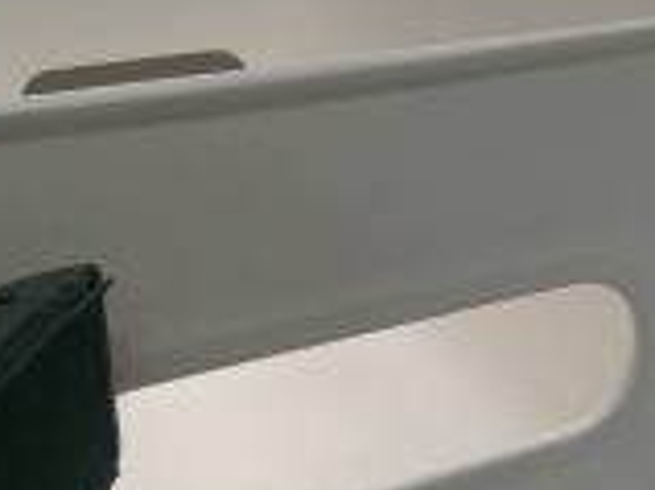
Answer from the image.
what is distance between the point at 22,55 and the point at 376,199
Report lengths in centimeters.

25.3

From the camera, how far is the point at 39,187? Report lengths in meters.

0.103

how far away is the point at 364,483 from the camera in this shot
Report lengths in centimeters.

26.0

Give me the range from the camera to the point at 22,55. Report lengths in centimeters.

33.3

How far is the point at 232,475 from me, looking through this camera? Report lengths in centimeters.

27.5

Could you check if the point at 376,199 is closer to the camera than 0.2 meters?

yes

